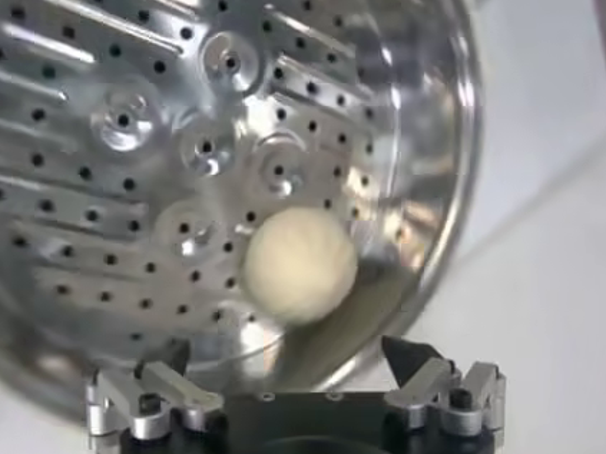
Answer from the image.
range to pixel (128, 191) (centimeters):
27
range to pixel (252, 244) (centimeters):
31
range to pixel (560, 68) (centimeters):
63
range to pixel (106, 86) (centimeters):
25
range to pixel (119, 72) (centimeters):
25
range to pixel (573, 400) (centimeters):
42
